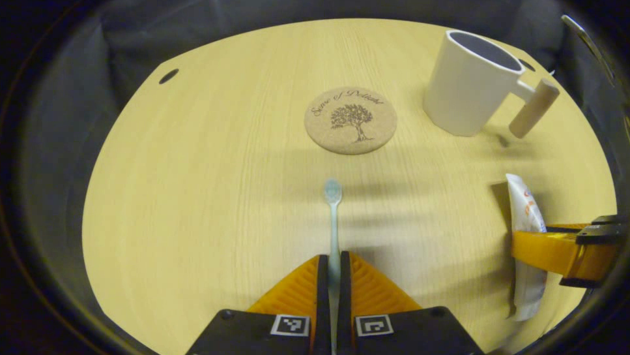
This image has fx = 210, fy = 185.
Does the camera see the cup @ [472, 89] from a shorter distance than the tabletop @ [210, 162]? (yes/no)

yes

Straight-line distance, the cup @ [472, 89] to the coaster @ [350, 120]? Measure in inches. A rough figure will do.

Straight line: 5 inches.

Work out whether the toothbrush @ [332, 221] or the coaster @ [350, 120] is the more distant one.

Looks like the coaster.

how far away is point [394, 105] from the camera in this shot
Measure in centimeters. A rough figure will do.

I'd estimate 20 centimeters.

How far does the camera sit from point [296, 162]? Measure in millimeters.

About 191 millimeters from the camera.

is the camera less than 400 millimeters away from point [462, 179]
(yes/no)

yes

